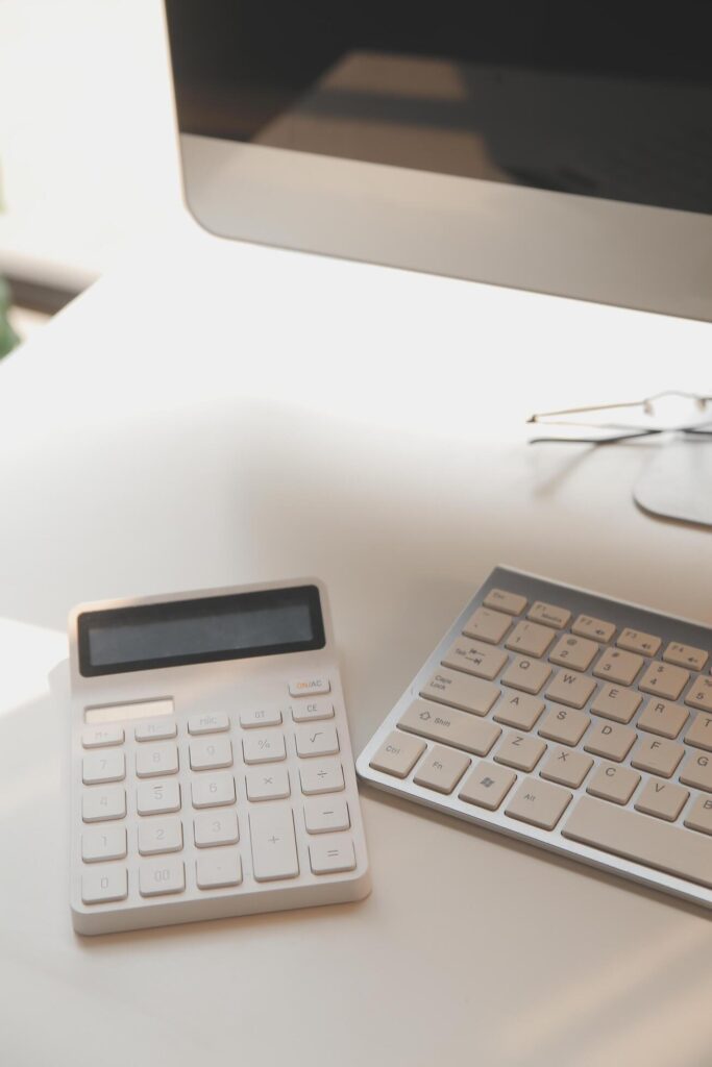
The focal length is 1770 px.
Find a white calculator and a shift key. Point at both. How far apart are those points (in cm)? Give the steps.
White calculator: pixel (210, 760), depth ≈ 70.3 cm
Shift key: pixel (449, 726), depth ≈ 71.7 cm
Offset in the image plane ≈ 9.7 cm
Depth offset = 71.7 − 70.3 = 1.4 cm
Distance = √(offset in the image plane² + depth offset²) = √(9.7² + 1.4²) = 9.8 cm
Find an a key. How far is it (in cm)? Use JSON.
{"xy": [273, 843], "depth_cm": 67.4}
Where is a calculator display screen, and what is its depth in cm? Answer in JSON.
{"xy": [199, 630], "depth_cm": 75.0}
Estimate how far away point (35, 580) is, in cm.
81.5
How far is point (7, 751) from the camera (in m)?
0.732
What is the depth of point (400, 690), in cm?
75.3
